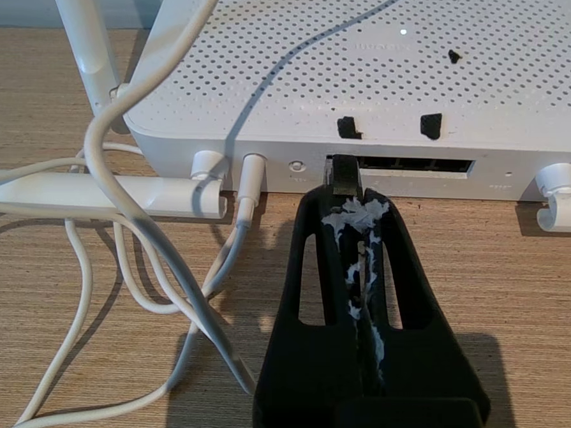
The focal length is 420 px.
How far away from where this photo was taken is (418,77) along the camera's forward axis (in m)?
0.158

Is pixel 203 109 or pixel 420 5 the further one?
pixel 420 5

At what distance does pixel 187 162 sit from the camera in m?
0.164

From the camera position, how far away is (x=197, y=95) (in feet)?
0.528

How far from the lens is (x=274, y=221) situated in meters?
0.172

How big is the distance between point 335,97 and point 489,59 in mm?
66

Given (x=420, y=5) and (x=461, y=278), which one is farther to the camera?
(x=420, y=5)

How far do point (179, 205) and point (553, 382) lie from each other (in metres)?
0.141

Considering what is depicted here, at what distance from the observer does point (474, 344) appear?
141 mm

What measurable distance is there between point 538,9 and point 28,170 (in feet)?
0.721

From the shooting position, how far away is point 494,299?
14.8cm

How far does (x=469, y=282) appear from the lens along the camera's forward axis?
152mm

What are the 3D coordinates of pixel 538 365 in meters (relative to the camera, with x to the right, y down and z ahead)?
(0.086, 0.052, 0.135)

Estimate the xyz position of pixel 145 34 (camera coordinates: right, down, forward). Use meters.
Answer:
(-0.082, -0.105, 0.249)

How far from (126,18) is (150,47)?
92mm

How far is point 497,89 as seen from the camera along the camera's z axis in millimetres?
153
